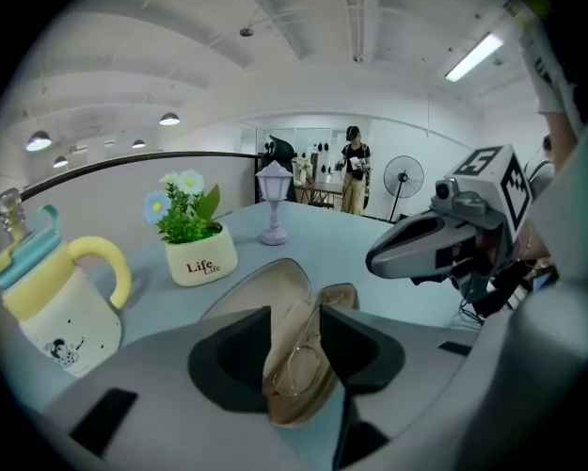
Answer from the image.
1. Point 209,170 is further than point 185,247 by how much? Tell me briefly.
Compared with point 185,247, point 209,170 is farther from the lens by 15.8 in.
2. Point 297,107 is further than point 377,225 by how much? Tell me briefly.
Compared with point 377,225, point 297,107 is farther from the lens by 75.8 in.
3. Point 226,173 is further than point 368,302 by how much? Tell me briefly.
Compared with point 368,302, point 226,173 is farther from the lens by 19.1 in.
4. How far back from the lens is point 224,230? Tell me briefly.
In camera coordinates, point 224,230 has a depth of 9.2 in.
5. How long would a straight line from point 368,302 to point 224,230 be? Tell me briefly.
Going straight from point 368,302 to point 224,230 covers 10.7 in.
